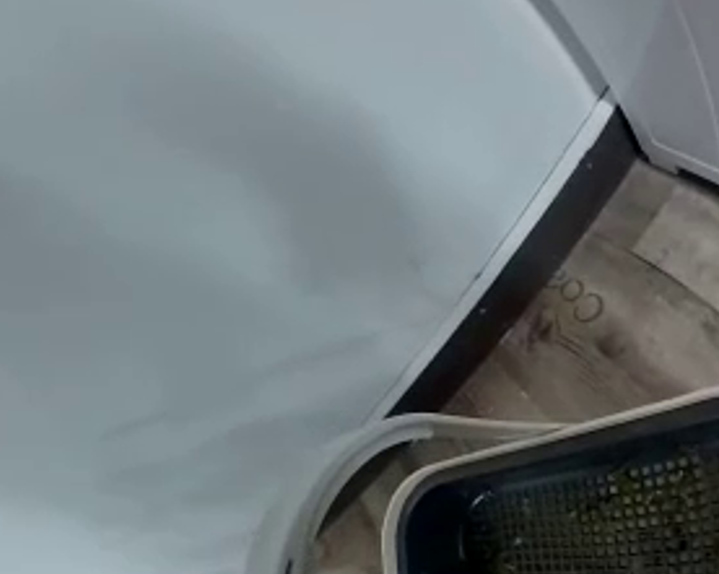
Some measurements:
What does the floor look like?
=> It has a brownish-grey wood-plank look.
Depth to the spot at (530,305), please.
=> 47.0 cm
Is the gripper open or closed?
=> No gripper fingers are clearly visible, so it can't be told.
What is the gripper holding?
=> Nothing that can be clearly seen
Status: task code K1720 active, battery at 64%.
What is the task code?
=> K1720
